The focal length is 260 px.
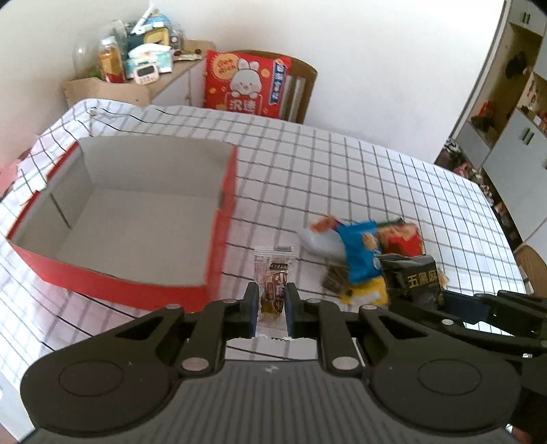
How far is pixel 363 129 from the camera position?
3.833 feet

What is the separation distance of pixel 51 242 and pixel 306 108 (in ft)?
3.486

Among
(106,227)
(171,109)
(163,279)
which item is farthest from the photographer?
(171,109)

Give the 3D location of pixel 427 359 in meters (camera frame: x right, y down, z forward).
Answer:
(0.042, 0.035, 0.052)

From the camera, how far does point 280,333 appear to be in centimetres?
14.2

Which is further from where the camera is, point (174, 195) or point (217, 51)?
point (217, 51)

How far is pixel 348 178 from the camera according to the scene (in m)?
0.482

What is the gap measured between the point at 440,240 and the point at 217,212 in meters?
0.413

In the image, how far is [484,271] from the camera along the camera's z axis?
15.00 inches

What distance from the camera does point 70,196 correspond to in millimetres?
310

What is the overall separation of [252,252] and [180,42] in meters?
1.018

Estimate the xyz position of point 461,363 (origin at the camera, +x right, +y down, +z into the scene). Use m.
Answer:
(0.050, 0.036, 0.046)

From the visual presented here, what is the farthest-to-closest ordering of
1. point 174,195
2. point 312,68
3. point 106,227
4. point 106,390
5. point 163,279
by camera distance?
point 312,68 > point 174,195 > point 106,227 > point 163,279 > point 106,390

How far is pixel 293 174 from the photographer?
0.465m

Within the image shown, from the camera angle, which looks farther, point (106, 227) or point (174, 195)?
point (174, 195)

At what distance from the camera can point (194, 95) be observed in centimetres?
86.3

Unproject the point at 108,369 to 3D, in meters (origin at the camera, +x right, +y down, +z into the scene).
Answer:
(-0.043, 0.037, 0.050)

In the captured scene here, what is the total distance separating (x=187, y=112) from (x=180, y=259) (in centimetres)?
41.7

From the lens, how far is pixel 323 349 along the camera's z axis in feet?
0.216

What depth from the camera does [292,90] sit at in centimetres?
100.6

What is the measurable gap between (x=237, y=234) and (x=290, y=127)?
0.333 metres

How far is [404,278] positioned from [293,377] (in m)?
0.138
